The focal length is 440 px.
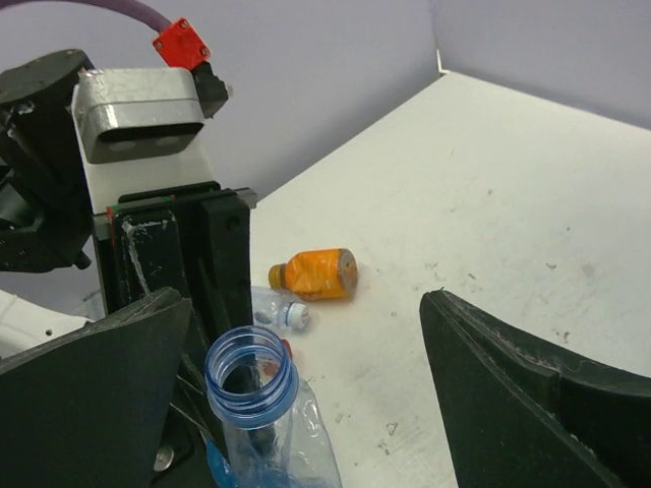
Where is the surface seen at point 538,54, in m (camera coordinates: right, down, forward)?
(0.346, -0.309, 0.723)

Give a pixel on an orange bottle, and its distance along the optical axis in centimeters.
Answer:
(316, 275), 57.4 centimeters

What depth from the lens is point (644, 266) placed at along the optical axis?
502mm

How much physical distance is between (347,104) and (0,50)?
0.556 m

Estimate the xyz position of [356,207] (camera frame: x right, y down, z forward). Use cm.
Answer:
(4.9, -5.8, 71.5)

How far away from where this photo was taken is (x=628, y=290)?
1.606ft

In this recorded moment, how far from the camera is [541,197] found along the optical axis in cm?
61.4

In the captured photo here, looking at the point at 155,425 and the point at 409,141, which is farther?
the point at 409,141

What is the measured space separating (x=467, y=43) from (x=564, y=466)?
900 mm

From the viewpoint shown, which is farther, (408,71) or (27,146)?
(408,71)

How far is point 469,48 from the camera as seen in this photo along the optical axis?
0.837m

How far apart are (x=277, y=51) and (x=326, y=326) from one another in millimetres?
464

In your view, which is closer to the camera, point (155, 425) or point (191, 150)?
point (155, 425)

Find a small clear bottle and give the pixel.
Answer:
[276,308]

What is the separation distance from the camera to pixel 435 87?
882mm

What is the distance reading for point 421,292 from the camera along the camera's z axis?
56.8 cm

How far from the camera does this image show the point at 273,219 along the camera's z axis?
761 millimetres

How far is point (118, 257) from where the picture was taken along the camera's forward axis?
0.194 meters

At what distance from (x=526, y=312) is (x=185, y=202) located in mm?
434
